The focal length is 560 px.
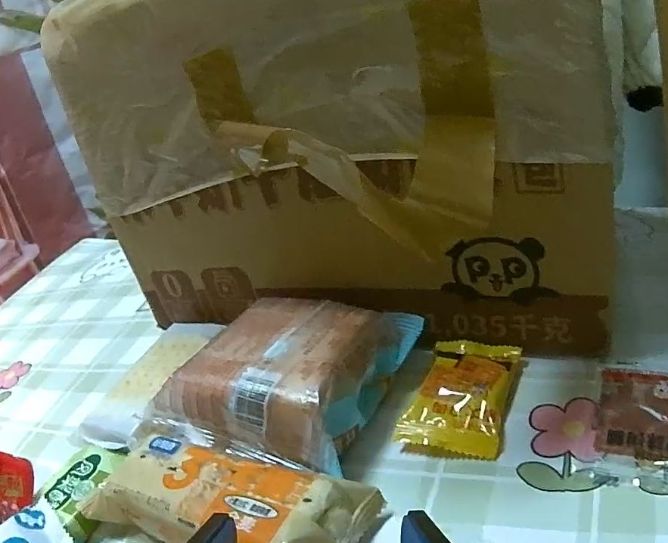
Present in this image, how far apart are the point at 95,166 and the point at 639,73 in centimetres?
68.6

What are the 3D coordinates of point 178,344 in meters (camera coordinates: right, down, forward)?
(-0.095, 0.043, 0.332)

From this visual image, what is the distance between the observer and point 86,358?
15.40 inches

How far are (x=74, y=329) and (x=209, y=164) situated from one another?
0.24 metres

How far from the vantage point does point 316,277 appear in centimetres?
30.2

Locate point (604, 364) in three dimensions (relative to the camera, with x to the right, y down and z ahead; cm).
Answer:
(13.3, 4.1, 25.2)

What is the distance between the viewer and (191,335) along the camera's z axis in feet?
1.10

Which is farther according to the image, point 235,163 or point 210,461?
point 235,163

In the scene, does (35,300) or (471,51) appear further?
(35,300)

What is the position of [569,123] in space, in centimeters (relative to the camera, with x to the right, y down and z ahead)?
(9.4, -6.3, 21.0)

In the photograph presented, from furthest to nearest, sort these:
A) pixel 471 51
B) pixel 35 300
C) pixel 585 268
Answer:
pixel 35 300
pixel 585 268
pixel 471 51

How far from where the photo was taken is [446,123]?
0.23m

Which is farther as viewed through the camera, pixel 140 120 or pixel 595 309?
pixel 140 120

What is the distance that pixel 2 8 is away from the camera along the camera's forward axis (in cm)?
82.6

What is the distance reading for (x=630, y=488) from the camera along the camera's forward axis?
0.611 ft

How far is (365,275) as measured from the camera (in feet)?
0.95

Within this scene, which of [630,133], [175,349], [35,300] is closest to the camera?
[175,349]

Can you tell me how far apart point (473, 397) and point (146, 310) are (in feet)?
0.95

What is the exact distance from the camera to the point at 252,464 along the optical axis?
0.21 metres

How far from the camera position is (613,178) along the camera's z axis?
21.5 cm

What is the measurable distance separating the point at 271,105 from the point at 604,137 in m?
0.15

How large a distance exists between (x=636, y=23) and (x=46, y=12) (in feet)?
3.18

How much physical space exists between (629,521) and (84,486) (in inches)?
9.56
